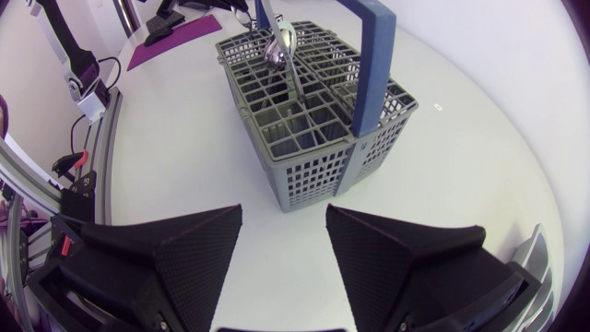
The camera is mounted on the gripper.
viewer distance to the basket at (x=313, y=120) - 16.2 centimeters
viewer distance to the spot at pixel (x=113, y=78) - 48.9 centimeters
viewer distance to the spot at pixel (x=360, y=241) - 7.2 centimeters
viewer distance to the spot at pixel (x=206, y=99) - 36.3 centimeters
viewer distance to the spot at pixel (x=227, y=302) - 18.2 centimeters
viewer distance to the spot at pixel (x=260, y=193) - 25.5 centimeters
